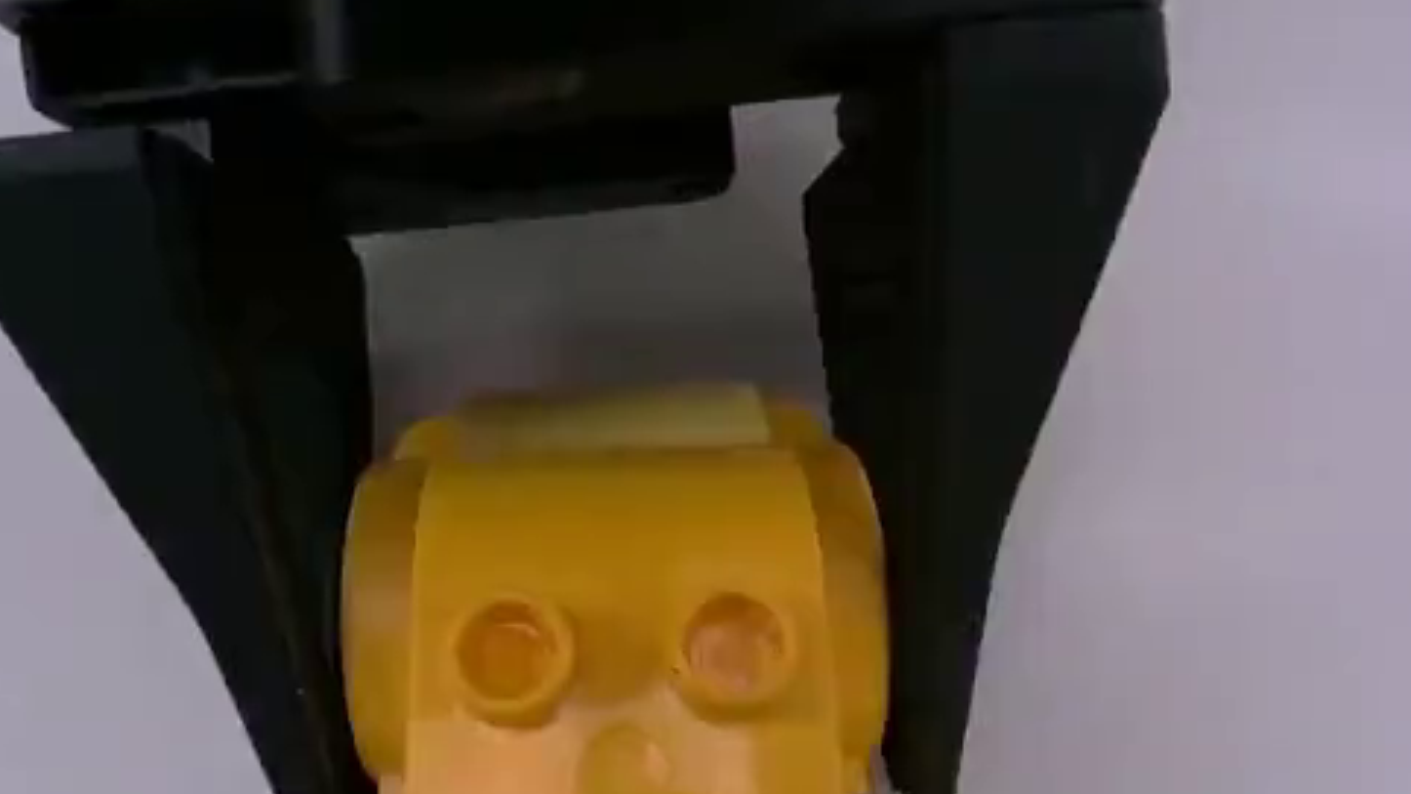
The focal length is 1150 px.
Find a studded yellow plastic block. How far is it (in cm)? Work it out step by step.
Position in the image: (613, 602)
Opposite edges: (367, 764), (867, 764)
Size in pixels = 867 - 367 = 500 px
Physical size: about 4.0 cm
Depth = focal length * physical size / size in pixels = 1150 * 4.0 / 500 = 9.2 cm
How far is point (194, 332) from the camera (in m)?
0.088
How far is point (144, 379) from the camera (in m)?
0.089
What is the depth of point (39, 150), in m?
0.080
